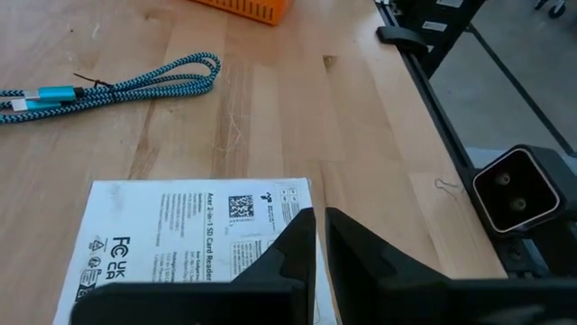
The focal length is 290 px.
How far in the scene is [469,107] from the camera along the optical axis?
164.9cm

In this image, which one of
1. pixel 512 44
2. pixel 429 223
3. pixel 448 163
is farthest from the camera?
pixel 512 44

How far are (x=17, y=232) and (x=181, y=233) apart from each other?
8.0 centimetres

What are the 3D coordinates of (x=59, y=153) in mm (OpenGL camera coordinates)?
(-140, 7, -175)

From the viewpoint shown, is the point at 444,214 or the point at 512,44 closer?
the point at 444,214

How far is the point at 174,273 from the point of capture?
0.464 ft

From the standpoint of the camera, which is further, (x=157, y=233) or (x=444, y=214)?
(x=444, y=214)

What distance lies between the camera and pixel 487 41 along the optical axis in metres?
2.164

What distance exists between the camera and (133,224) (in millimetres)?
154

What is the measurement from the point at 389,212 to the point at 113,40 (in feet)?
0.858

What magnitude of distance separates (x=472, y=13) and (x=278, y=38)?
0.424 meters

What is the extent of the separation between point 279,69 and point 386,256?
0.744 ft

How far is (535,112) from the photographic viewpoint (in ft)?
5.676

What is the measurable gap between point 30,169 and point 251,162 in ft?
0.418

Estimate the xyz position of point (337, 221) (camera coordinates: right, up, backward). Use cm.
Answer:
(1.5, -1.7, -9.1)

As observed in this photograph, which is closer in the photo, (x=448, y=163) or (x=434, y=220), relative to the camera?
(x=434, y=220)

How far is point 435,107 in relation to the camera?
0.898ft

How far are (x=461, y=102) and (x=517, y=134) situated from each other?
1.099 ft

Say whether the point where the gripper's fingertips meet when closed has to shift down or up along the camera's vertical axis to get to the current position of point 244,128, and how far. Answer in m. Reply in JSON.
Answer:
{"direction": "up", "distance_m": 0.046}

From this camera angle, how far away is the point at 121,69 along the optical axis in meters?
0.226

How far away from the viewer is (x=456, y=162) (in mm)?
234

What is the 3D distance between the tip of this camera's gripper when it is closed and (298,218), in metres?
0.017

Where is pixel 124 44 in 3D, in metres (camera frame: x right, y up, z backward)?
(-0.141, 0.102, -0.245)

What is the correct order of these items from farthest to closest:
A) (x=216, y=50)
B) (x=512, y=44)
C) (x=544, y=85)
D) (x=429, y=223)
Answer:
(x=512, y=44) > (x=544, y=85) > (x=216, y=50) > (x=429, y=223)

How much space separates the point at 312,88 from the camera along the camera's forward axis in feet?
0.838

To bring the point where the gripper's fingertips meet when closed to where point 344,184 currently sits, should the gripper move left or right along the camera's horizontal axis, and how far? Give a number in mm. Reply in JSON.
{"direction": "right", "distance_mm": 27}

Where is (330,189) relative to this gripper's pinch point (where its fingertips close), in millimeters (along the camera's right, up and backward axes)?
(16, 3, -87)
